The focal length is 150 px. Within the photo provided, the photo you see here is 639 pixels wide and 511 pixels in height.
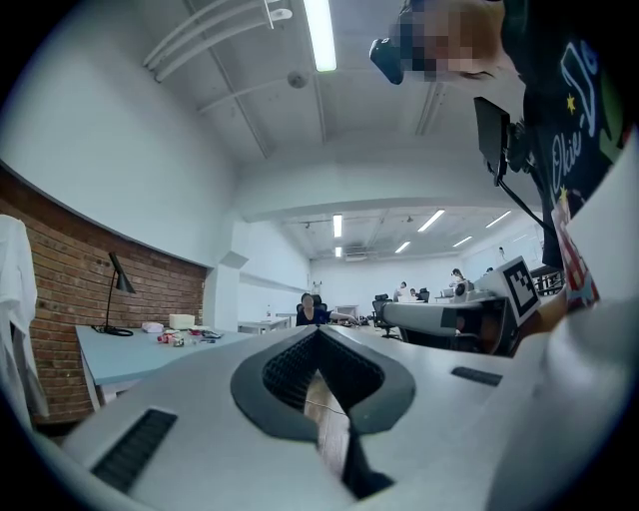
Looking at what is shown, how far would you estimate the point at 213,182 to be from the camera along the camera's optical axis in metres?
1.516

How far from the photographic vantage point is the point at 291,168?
6.278 feet

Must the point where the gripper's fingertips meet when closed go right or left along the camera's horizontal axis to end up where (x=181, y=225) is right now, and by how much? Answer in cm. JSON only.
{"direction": "left", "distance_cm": 127.1}

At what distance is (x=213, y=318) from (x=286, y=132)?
2577 millimetres

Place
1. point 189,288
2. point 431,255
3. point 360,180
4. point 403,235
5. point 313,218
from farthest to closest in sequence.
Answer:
1. point 431,255
2. point 403,235
3. point 313,218
4. point 360,180
5. point 189,288

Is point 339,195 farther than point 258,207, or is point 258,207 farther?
point 258,207

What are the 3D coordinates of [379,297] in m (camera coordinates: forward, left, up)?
(3.483, -1.548, -1.149)

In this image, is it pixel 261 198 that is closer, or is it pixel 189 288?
pixel 189 288

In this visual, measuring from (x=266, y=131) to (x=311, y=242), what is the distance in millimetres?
3759

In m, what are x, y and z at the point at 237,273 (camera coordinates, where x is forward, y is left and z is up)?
(1.849, 1.062, -0.297)

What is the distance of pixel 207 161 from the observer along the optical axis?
1381 mm

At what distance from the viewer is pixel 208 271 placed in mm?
1522

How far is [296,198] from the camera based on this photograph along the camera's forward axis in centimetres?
176.1

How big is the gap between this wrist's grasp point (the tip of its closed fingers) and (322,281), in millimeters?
5499

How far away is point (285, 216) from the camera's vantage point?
1.905 m

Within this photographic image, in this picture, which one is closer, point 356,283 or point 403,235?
point 403,235

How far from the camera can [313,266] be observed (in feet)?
18.751

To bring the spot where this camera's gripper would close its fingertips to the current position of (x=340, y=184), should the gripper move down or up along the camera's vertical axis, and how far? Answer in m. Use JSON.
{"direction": "up", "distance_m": 0.873}

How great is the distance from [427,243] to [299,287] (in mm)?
4978

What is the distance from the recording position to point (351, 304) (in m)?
5.119

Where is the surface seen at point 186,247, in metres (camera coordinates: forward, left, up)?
(1.165, 1.243, 0.044)

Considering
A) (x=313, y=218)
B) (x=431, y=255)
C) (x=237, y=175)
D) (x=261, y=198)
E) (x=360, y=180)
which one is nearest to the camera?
(x=360, y=180)

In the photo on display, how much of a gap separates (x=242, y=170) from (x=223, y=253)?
1419mm

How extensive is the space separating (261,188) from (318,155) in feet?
3.012

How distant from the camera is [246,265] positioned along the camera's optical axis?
2186 mm

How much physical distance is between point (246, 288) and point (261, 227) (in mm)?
1192

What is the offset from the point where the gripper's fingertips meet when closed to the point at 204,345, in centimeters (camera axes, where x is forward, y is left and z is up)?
(60.2, 70.9, -53.2)
